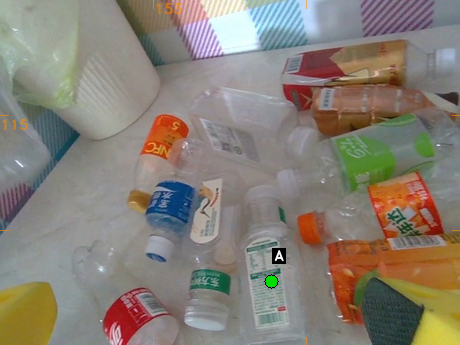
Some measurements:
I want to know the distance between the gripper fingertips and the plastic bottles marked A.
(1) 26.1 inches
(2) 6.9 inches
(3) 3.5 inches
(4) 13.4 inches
(2)
